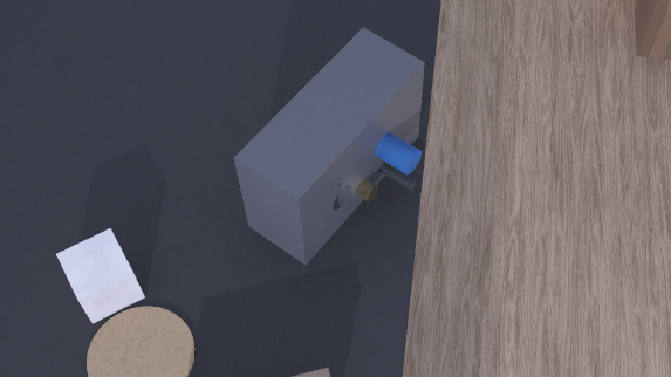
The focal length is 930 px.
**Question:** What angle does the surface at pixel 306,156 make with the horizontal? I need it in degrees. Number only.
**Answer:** 0

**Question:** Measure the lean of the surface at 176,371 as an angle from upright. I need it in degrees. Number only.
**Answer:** 90

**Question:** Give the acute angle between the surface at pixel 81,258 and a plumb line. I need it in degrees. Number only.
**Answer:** 90

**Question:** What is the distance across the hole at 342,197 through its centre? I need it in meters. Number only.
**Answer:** 0.026

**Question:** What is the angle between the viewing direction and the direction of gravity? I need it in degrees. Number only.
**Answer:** 32

